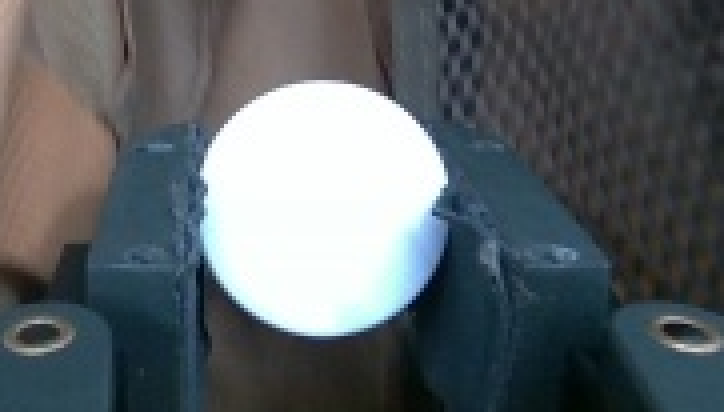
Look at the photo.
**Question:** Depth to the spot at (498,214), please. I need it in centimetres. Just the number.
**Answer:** 8.5

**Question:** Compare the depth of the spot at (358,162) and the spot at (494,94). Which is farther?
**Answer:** spot at (494,94)

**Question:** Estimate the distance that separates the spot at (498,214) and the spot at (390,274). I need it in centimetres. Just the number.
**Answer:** 1.2

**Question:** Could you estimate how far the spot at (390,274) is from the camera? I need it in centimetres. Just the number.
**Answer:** 8.8

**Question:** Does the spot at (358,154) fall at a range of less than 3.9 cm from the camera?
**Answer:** No

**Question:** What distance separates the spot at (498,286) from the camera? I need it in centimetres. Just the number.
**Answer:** 7.9

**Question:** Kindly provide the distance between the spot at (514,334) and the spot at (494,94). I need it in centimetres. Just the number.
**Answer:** 6.8

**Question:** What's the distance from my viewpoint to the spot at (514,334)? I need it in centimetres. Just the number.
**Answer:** 7.8

